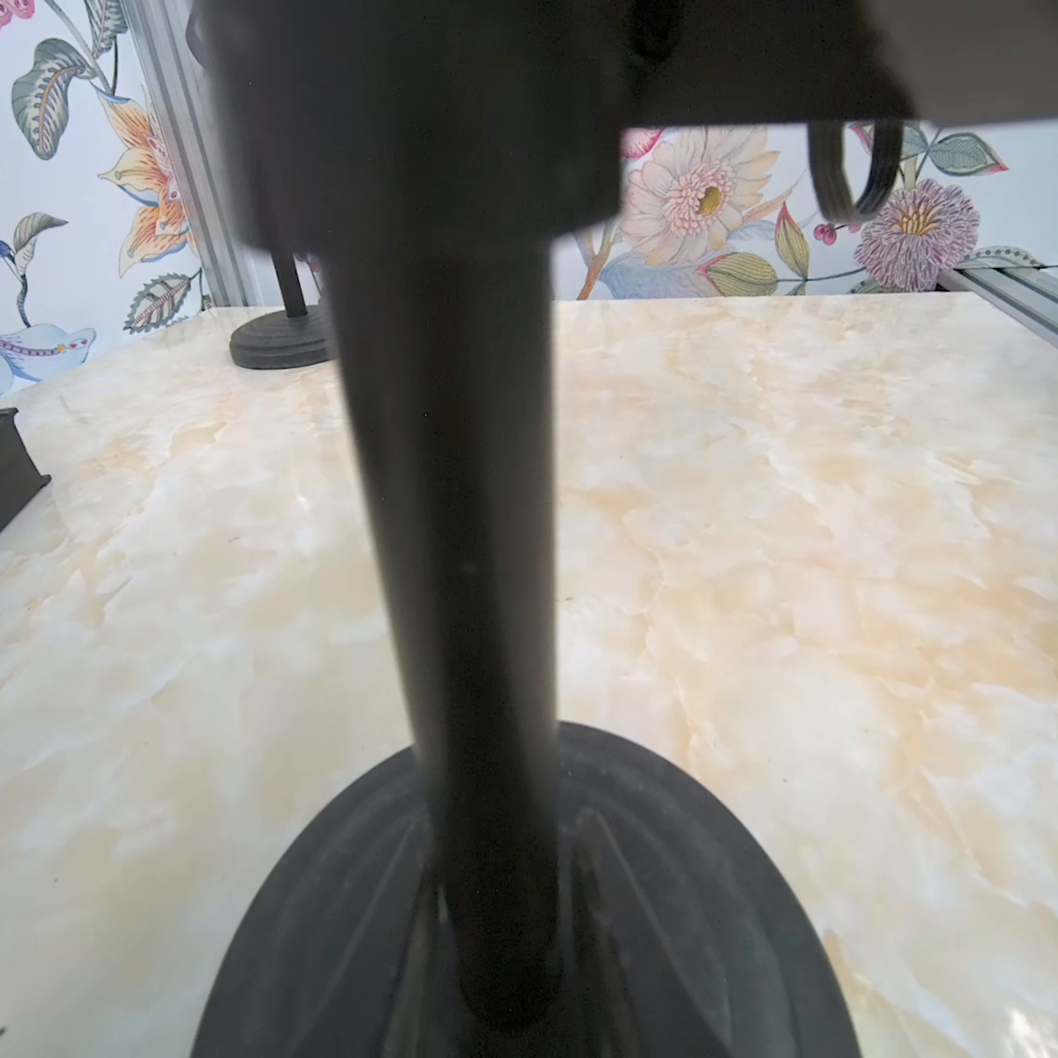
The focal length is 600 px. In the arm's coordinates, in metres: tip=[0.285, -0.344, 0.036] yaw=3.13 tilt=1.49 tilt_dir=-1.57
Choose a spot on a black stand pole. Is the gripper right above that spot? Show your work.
Black stand pole: pixel (284, 339)
Where the gripper would land: (526, 983)
Error right in the picture ~ -0.175 m
Error up in the picture ~ 0.395 m
Picture right, in the arm's axes = (cos(yaw), sin(yaw)) = (cos(3.13), sin(3.13)) = (-1.000, 0.012)
Picture up, in the arm's axes = (-sin(yaw), cos(yaw)) = (-0.012, -1.000)
Move = error right * picture right + error up * picture up = -0.175 * (-1.000, 0.012) + 0.395 * (-0.012, -1.000) = (0.170, -0.397) m
New position = tip + move = (0.285, -0.344) + (0.170, -0.397) = (0.455, -0.741) m
Length of the move = sqrt(0.170**2 + (-0.397)**2) = 0.432 m
Lined up (within 0.02 m)? 0.432 >= 0.02, so no
